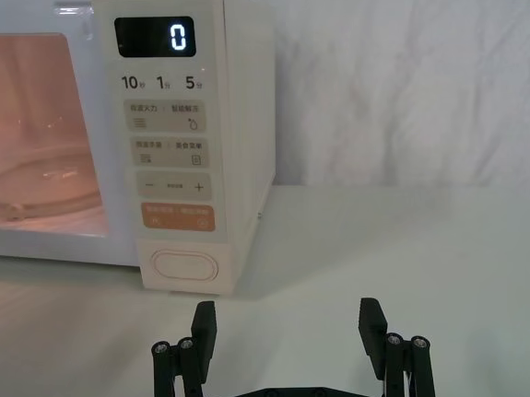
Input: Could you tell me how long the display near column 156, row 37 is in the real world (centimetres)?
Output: 5.1cm
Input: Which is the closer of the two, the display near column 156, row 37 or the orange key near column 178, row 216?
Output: the display
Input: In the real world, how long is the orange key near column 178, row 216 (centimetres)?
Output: 5.8cm
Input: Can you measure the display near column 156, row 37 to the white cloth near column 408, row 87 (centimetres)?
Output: 44.5cm
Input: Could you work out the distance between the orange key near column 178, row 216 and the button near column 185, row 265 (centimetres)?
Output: 4.6cm
